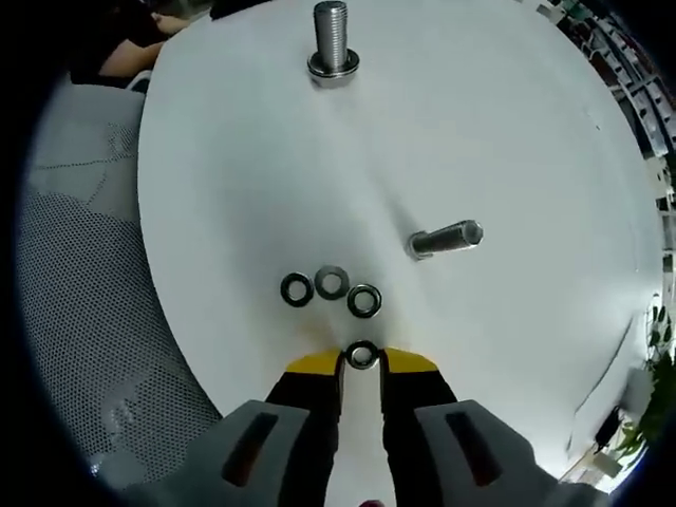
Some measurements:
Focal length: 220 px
As far as I can tell, point [383, 235] is 13.2 centimetres from the camera.
Between the dark washer located at [361, 355] and the slim stud located at [446, 240], the more distant from the lens is the dark washer.
The distance of the slim stud located at [446, 240] from point [367, 232] is about 5.7 centimetres.
Point [170, 269] lies at roughly 13.1 centimetres from the camera.
Point [244, 312] sits 13.1 centimetres from the camera.
